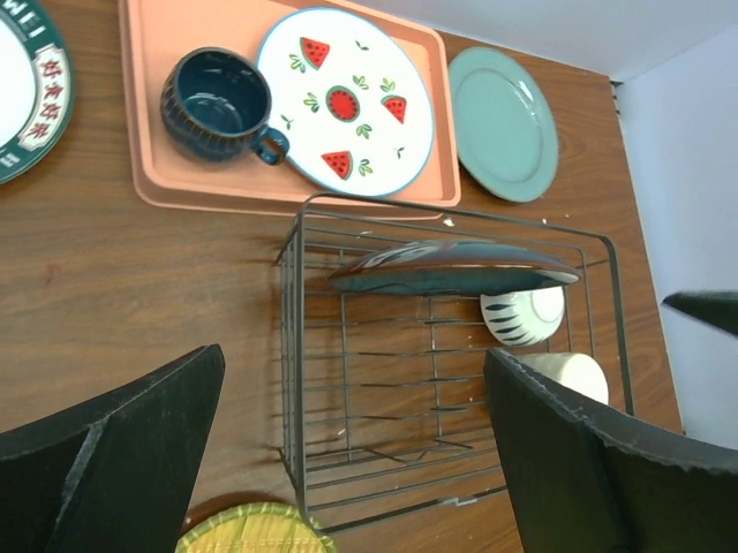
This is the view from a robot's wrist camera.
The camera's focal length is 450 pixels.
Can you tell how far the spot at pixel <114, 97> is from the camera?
378 millimetres
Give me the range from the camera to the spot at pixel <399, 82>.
505 millimetres
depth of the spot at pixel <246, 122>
394 millimetres
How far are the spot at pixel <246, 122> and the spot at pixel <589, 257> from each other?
550 millimetres
